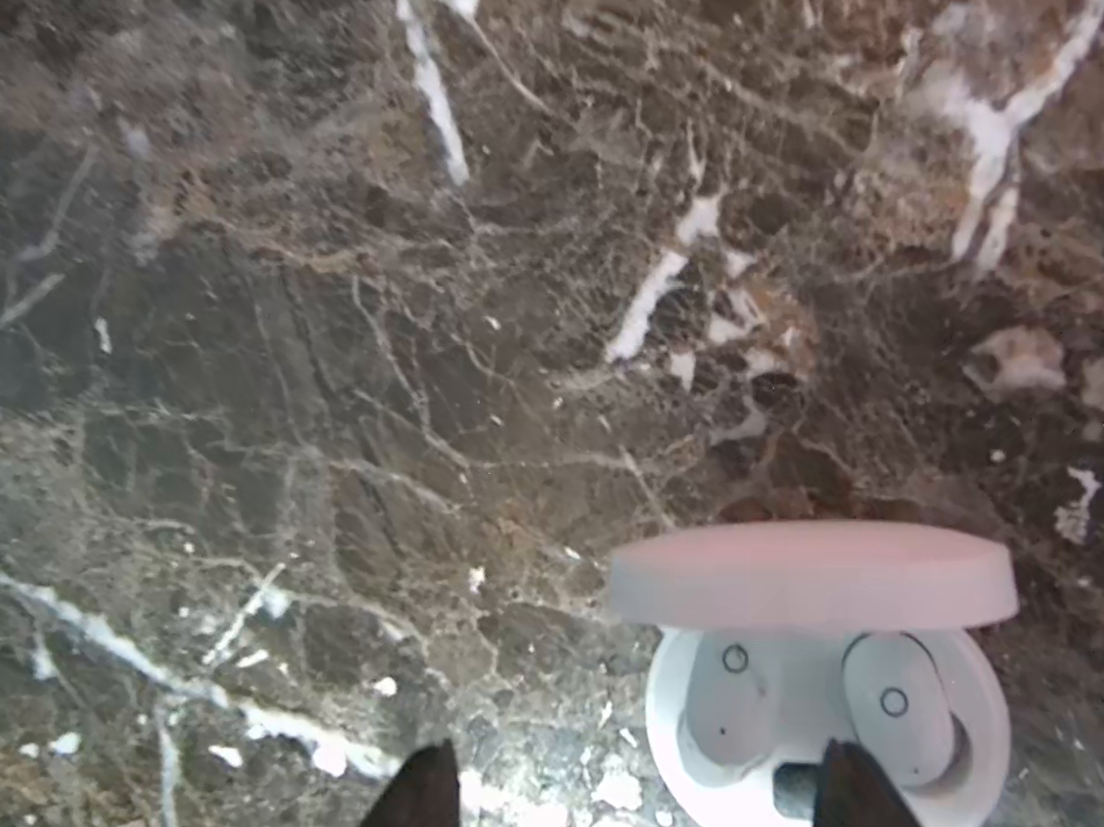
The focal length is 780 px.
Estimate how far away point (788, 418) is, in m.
0.156
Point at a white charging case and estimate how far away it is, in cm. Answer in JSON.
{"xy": [712, 818], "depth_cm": 13.4}
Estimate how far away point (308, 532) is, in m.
0.184
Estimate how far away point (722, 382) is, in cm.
16.1
